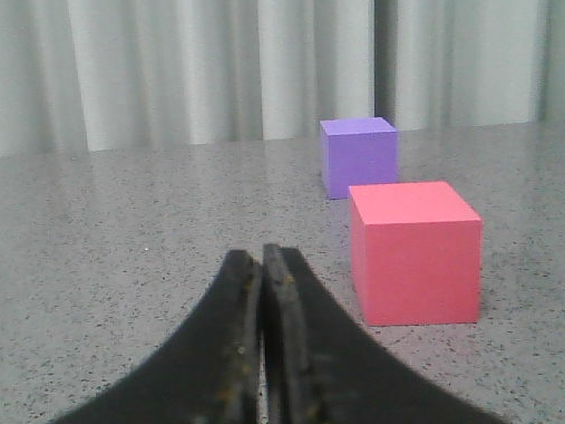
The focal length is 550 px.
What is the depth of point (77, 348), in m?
0.296
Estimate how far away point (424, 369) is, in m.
0.262
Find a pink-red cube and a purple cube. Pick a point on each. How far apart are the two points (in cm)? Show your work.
Pink-red cube: at (417, 234), depth ≈ 28.2 cm
Purple cube: at (360, 146), depth ≈ 47.8 cm
Difference across the image ≈ 5.1 cm
Depth difference = 47.8 - 28.2 = 19.6 cm
Distance = sqrt(difference across the image^2 + depth difference^2) = sqrt(5.1^2 + 19.6^2) = 20.3 cm
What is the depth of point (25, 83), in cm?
70.4
